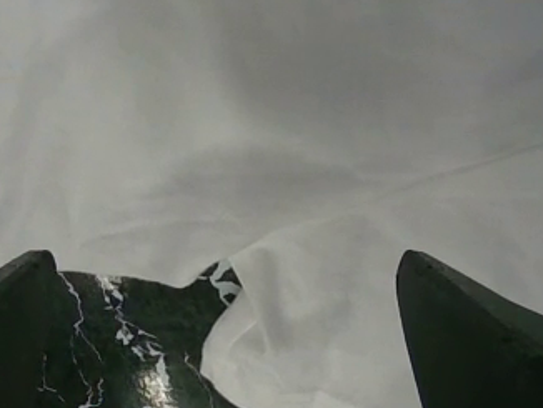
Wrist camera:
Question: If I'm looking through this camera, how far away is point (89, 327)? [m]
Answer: 0.262 m

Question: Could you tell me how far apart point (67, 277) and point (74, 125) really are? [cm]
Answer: 6.6 cm

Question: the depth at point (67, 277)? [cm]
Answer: 25.3 cm

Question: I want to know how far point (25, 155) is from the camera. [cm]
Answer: 23.0 cm

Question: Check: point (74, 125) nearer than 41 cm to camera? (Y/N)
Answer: Y

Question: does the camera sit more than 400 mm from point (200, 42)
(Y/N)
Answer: N

